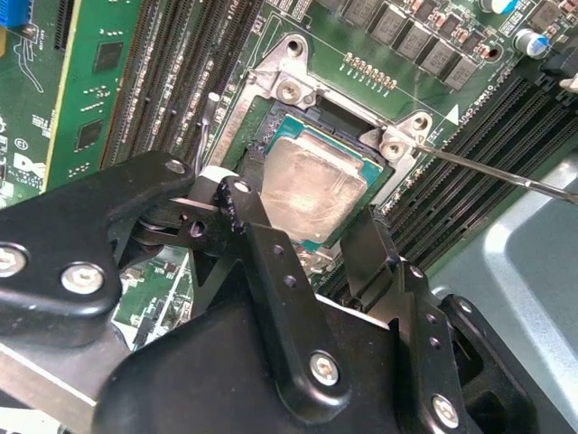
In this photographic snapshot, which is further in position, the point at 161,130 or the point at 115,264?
the point at 161,130

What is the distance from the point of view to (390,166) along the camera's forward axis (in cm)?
15.0

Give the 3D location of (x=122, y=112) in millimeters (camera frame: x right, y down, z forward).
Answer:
(-62, -39, 135)

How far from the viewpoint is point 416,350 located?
7.9cm

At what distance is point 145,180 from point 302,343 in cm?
5.7

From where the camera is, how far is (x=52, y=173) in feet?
0.390

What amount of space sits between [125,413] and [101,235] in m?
0.034

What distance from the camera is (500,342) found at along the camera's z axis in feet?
0.336

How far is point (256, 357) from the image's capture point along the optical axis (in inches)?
2.55

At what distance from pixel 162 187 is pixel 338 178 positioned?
0.074m

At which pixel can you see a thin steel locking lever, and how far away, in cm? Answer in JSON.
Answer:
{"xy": [497, 172], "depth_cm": 10.4}

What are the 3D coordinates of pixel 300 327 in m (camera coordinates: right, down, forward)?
(0.002, 0.021, 0.067)

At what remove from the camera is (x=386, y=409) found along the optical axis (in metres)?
0.069

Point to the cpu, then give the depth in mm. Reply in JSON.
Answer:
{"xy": [312, 189], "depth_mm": 147}

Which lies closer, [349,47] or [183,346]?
[183,346]

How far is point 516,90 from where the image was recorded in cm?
12.9

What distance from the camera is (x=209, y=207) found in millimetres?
104

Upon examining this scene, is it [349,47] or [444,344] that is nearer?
[444,344]

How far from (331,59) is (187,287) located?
14.0 cm
